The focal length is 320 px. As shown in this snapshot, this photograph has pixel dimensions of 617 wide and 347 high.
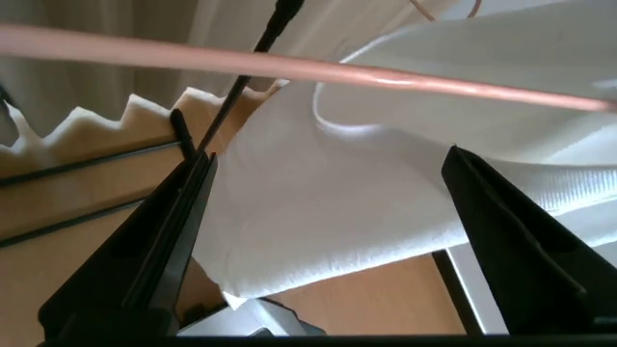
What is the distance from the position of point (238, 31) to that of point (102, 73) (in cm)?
37.4

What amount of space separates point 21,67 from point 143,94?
404 mm

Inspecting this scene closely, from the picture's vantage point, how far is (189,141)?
3.785 ft

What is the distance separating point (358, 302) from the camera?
4.299 feet

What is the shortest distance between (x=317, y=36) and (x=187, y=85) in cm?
49.5

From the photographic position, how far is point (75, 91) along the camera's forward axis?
89.3cm

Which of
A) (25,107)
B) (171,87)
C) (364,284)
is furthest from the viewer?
(364,284)

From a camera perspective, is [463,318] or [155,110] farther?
[463,318]

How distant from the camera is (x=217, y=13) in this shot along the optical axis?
0.802m

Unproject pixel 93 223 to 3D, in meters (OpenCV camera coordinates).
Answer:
(-0.641, 0.151, 0.943)

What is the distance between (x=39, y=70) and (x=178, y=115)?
18.28 inches

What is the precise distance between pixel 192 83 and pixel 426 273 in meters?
1.349

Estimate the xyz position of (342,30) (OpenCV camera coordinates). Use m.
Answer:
(0.130, -0.502, 1.104)

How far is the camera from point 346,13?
39.81 inches

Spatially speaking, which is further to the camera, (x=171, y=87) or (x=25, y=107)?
(x=171, y=87)

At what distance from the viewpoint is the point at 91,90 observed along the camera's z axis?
88.6 cm

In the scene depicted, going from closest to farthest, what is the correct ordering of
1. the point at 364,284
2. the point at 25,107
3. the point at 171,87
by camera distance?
the point at 25,107 < the point at 171,87 < the point at 364,284

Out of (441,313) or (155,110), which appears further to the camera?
(441,313)

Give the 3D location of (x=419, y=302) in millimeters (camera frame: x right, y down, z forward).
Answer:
(531, 600, 1454)

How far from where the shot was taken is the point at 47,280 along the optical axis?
847 millimetres

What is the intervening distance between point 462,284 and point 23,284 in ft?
5.353

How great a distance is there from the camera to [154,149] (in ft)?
3.614

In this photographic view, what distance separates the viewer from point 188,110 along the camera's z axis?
1.203 meters
